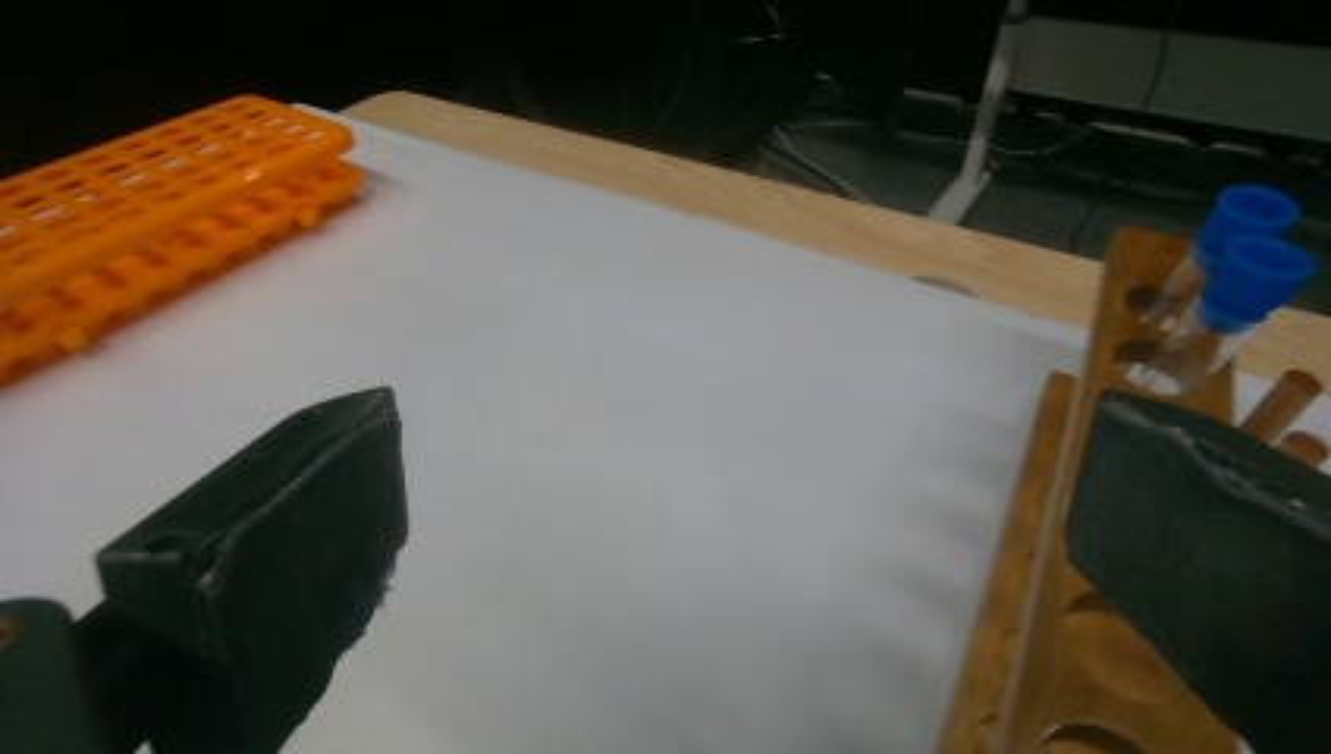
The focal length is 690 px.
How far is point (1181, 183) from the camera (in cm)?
160.3
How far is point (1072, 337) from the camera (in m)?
0.322
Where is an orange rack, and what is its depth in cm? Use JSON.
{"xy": [139, 215], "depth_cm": 35.6}
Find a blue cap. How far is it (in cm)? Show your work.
Location: (1263, 265)
Edges: (1225, 255), (1276, 306)
Size in the image = sqrt((1276 - 1225)^2 + (306 - 255)^2) = 72 px
Physical size ≈ 1.6 cm
Distance from the camera = focal length * physical size / size in the image = 690 * 1.6 / 72 = 15.3 cm
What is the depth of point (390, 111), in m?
0.617
